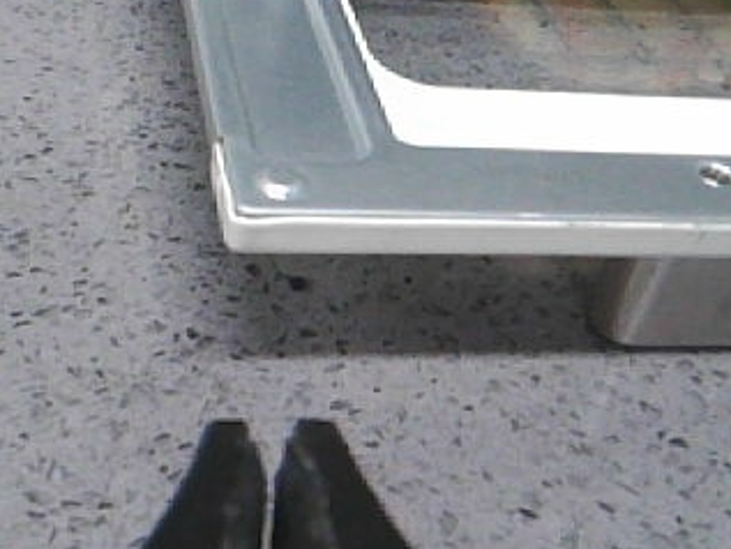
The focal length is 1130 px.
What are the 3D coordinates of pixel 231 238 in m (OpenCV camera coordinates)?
(-0.020, -0.005, 0.169)

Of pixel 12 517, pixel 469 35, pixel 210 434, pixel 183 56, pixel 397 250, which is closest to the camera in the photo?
pixel 210 434

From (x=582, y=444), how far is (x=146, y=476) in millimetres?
71

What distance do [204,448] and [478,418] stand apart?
92 mm

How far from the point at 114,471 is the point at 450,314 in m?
0.069

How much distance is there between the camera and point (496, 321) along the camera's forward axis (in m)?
0.210

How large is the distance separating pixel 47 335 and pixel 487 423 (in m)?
0.074

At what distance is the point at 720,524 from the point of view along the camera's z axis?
183mm

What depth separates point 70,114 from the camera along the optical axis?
237mm

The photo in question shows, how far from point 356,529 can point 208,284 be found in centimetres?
11.7

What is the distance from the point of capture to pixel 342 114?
0.190 metres

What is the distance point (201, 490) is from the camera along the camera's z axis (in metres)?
0.096

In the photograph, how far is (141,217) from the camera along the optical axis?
8.44 inches

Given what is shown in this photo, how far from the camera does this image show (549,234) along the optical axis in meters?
0.187

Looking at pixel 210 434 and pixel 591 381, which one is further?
pixel 591 381

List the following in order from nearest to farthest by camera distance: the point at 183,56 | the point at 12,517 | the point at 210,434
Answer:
the point at 210,434
the point at 12,517
the point at 183,56

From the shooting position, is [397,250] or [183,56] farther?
[183,56]

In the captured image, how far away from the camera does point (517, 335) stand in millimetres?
208

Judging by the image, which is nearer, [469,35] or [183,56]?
[183,56]

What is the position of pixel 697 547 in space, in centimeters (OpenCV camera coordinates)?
(4.9, 4.0, 17.9)

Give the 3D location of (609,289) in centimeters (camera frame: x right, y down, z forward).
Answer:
(4.4, 0.2, 21.2)

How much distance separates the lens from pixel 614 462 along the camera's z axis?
189 mm

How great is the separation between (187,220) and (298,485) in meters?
0.125
